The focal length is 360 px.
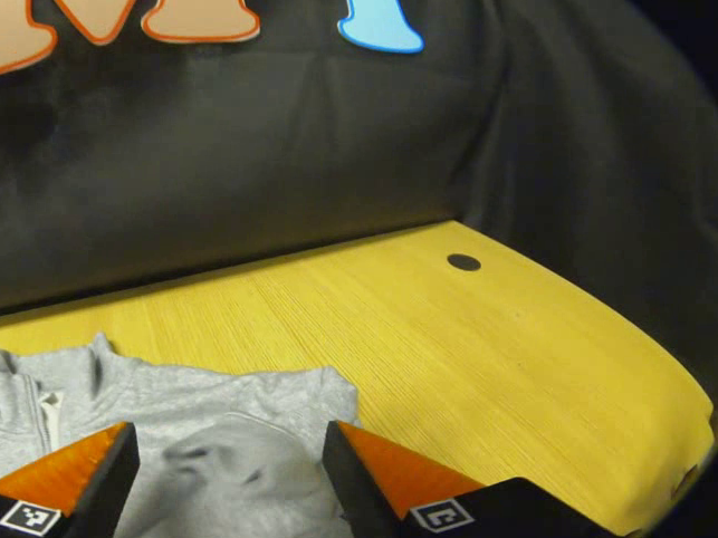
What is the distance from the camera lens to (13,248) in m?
0.243

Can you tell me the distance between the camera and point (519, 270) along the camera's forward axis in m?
0.558

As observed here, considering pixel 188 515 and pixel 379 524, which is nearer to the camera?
pixel 379 524

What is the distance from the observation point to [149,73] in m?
0.266

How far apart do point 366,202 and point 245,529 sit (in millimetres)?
469

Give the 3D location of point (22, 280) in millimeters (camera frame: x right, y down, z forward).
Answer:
(-363, 11, 263)

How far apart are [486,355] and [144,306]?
1.258ft

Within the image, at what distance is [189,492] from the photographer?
0.163 meters

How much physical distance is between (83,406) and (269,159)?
1.169 ft

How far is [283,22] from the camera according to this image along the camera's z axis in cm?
32.4

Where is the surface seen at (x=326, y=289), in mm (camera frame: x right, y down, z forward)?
(-39, 28, 434)

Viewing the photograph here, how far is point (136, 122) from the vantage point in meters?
0.283

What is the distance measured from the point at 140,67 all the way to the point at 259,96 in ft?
0.457

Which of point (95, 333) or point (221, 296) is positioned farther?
point (221, 296)

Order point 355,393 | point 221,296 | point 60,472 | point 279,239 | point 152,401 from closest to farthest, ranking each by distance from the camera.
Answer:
point 60,472
point 152,401
point 355,393
point 221,296
point 279,239

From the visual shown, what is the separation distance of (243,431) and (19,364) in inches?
9.29

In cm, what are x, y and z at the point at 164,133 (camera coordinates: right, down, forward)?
(-19.0, -16.7, 30.8)

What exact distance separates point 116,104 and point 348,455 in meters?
0.381

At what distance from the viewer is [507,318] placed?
1.421ft

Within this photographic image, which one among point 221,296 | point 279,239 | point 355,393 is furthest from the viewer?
point 279,239

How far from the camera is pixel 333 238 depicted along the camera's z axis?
1.729ft

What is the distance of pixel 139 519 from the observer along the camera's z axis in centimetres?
13.6
